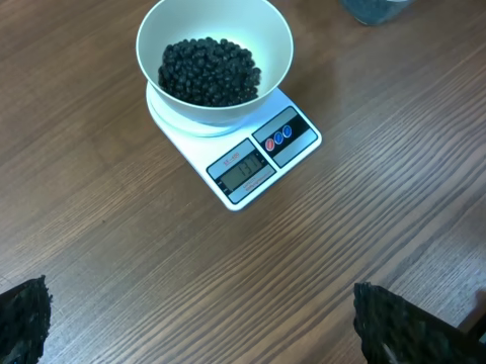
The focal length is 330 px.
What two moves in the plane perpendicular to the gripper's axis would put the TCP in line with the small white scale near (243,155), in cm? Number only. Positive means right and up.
(+4.1, -7.1)
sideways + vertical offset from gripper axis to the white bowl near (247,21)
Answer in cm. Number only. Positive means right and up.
(+4.6, +7.3)
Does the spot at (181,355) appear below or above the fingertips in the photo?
below
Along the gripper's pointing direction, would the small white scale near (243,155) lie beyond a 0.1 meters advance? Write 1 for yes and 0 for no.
1
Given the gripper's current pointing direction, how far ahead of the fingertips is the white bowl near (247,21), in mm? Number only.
371
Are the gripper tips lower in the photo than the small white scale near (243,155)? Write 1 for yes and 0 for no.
1
